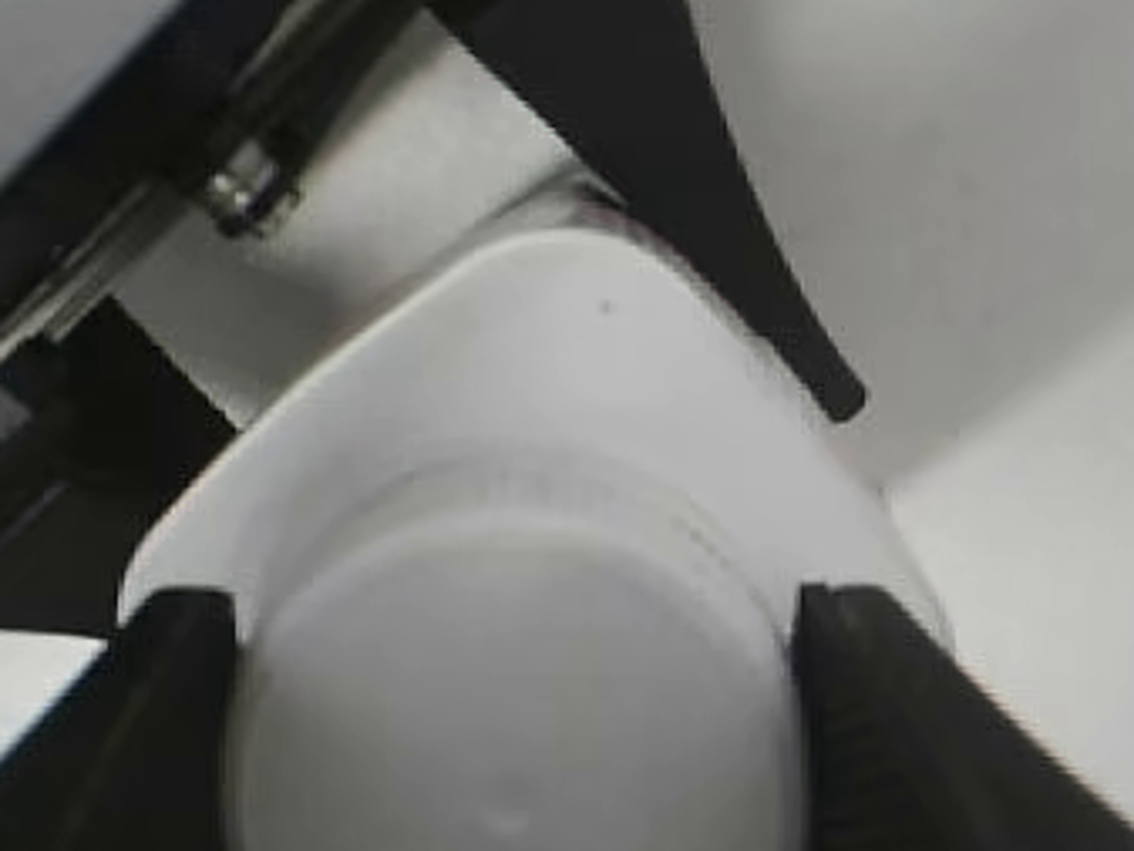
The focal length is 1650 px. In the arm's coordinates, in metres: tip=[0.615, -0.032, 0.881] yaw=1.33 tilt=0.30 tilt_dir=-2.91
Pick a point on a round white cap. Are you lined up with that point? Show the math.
Round white cap: pixel (509, 788)
Spot straight below the gripper: (521, 717)
Gap right in the picture ≈ 0.001 m
Gap up in the picture ≈ 0.002 m
Picture right, in the arm's axes = (cos(yaw), sin(yaw)) = (cos(1.33), sin(1.33)) = (0.238, 0.971)
Picture up, in the arm's axes = (-sin(yaw), cos(yaw)) = (-0.971, 0.238)
Move = gap right × picture right + gap up × picture up = 0.001 × (0.238, 0.971) + 0.002 × (-0.971, 0.238) = (-0.002, 0.001) m
Goal = tip + move = (0.615, -0.032) + (-0.002, 0.001) = (0.613, -0.031) m
Length of the move = √((-0.002)² + 0.001²) = 0.002 m
Lined up (within 0.02 m)? 0.002 < 0.02, so yes
